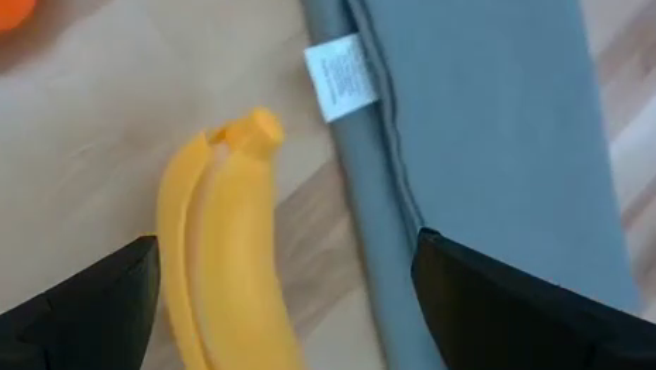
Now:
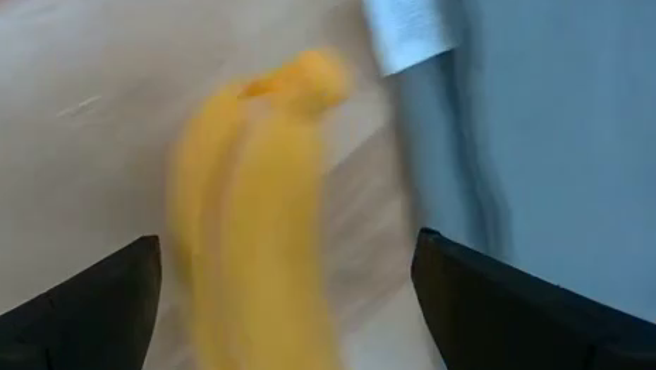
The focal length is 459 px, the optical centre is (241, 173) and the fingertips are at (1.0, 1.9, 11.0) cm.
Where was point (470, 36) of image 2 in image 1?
[391, 90]
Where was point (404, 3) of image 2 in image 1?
[338, 66]
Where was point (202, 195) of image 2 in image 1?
[183, 222]
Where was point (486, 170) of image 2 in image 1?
[412, 195]
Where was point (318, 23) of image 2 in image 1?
[270, 82]
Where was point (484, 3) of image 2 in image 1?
[397, 62]
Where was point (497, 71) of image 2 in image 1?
[415, 117]
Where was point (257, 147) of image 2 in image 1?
[224, 182]
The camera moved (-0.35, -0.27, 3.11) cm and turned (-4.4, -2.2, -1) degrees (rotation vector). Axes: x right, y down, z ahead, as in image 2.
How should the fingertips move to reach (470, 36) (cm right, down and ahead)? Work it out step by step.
Same point in image 1: (391, 90)
Lens distortion: small
Corrected for the turn = (391, 90) rotated by (4.4, 2.2, 1) degrees = (415, 54)
Disparity in x = 415 - 470 = -55 px
Pixels from centre = 415 - 241 = 174 px
Depth = (focal length * move right - pixels from centre * move ahead) / disparity = (459 * (-0.35) - 174 * 3.11) / (-55) = (-160.65 - 541.14) / (-55) = -701.79 / (-55) = 12.8 cm
Right of the camera = (x - centre x) * depth / focal length = (470 - 241) * 12.8 / 459 = 6.4 cm
Down from the camera = (y - centre y) * depth / focal length = (36 - 173) * 12.8 / 459 = -3.8 cm
Offset = (right, down, depth) - fingertips = (6.4, -3.8, 12.8) - (1.0, 1.9, 11.0) = (5.4, -5.7, 1.8) cm
Between the fingers? no
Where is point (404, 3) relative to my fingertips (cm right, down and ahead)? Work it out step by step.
Same point in image 1: (338, 66)
Lens distortion: small
Corrected for the turn = (338, 66) rotated by (4.4, 2.2, 1) degrees = (361, 29)
Disparity in x = 361 - 404 = -43 px
Pixels from centre = 361 - 241 = 120 px
Depth = (focal length * move right - pixels from centre * move ahead) / disparity = (459 * (-0.35) - 120 * 3.11) / (-43) = (-160.65 - 373.2) / (-43) = -533.85 / (-43) = 12.4 cm
Right of the camera = (x - centre x) * depth / focal length = (404 - 241) * 12.4 / 459 = 4.4 cm
Down from the camera = (y - centre y) * depth / focal length = (3 - 173) * 12.4 / 459 = -4.6 cm
Offset = (right, down, depth) - fingertips = (4.4, -4.6, 12.4) - (1.0, 1.9, 11.0) = (3.4, -6.5, 1.4) cm
Between the fingers? no
